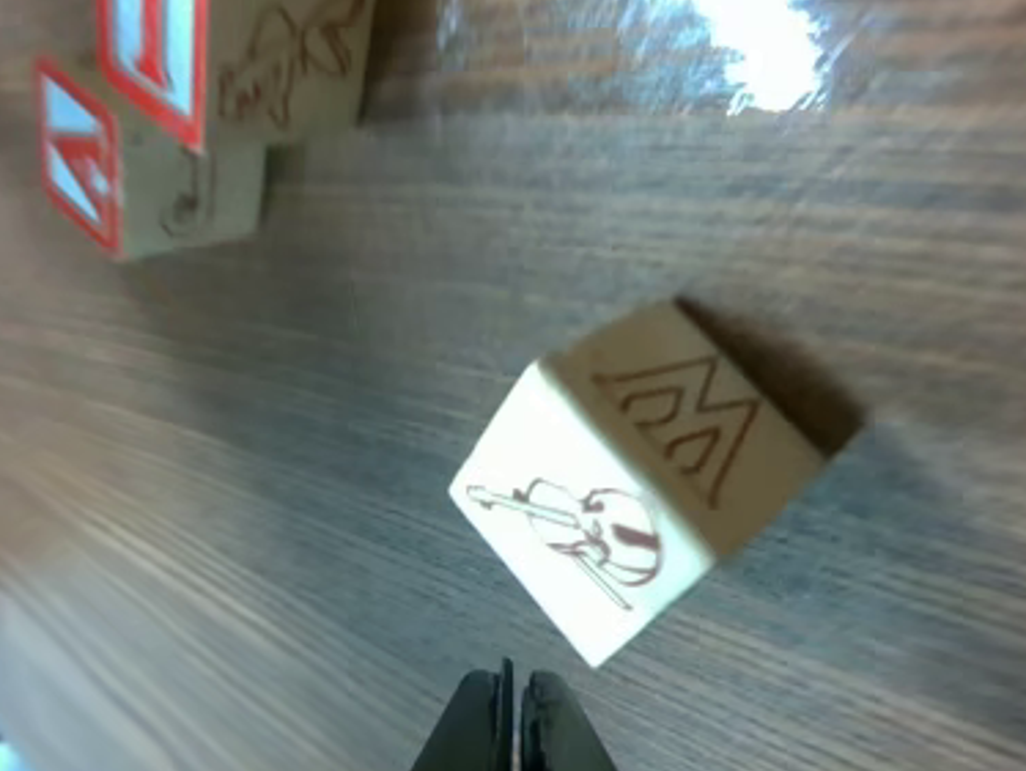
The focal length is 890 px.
required jaw opening for the cube at (637, 467) = 38 millimetres
viewer distance to the red drawing at (599, 528) = 104 millimetres
estimated depth of the cube at (637, 467) = 99 millimetres
